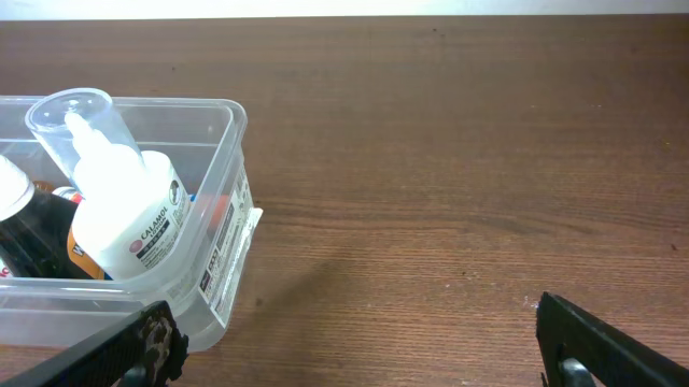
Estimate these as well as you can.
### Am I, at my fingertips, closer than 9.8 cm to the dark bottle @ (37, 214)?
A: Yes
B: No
B: No

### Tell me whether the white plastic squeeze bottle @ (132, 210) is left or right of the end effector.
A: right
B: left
B: left

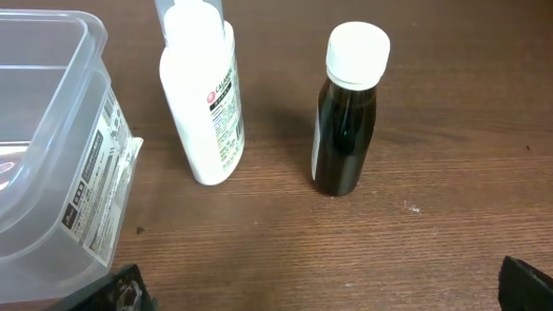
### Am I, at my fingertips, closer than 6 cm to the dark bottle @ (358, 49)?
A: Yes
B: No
B: No

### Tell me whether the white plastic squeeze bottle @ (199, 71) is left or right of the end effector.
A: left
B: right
A: left

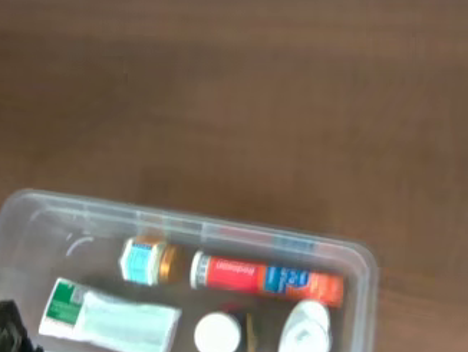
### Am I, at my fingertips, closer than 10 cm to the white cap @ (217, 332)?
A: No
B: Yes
A: No

